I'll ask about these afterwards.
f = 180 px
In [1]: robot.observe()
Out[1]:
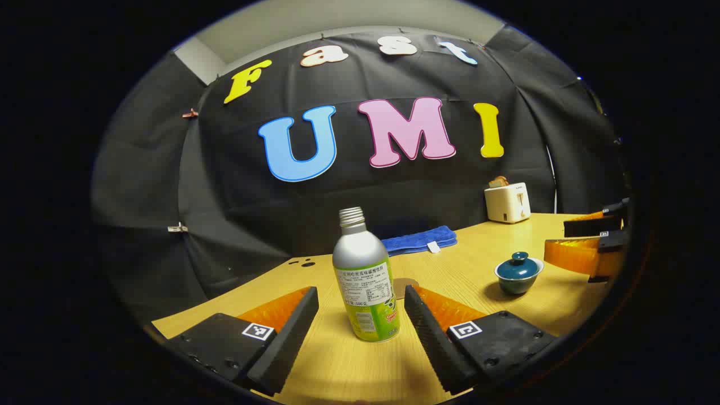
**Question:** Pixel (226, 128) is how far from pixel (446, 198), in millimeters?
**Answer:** 848 mm

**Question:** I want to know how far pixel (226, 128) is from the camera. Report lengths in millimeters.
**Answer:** 493 mm

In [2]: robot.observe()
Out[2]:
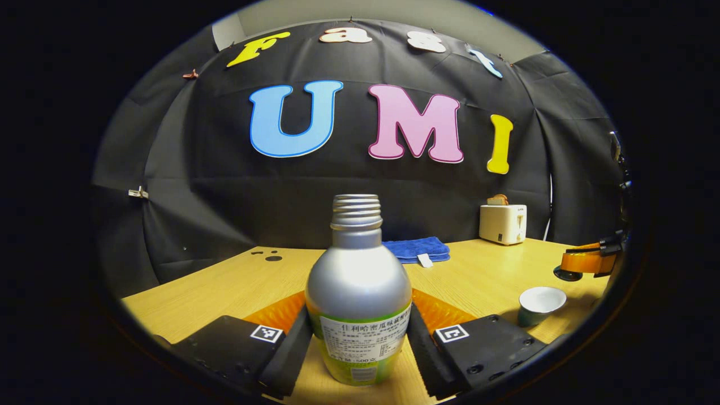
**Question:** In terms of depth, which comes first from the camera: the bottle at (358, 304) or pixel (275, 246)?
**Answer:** The bottle at (358, 304)

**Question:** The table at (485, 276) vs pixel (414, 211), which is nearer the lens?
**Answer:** The table at (485, 276)

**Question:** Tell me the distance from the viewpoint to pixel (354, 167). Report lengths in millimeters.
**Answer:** 451 mm

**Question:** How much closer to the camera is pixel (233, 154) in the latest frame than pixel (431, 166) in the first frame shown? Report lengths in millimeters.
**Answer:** 127 mm

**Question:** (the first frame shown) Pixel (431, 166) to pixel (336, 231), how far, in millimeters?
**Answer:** 384 mm

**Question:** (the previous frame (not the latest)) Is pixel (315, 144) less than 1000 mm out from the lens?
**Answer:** Yep

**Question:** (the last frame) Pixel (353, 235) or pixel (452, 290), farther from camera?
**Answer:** Pixel (452, 290)

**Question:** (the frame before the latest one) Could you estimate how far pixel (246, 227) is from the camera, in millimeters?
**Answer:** 546 mm

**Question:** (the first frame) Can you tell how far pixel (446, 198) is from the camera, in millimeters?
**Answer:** 552 mm

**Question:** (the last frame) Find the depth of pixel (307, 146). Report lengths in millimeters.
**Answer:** 426 mm

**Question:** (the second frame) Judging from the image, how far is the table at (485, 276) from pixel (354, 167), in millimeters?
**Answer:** 411 mm

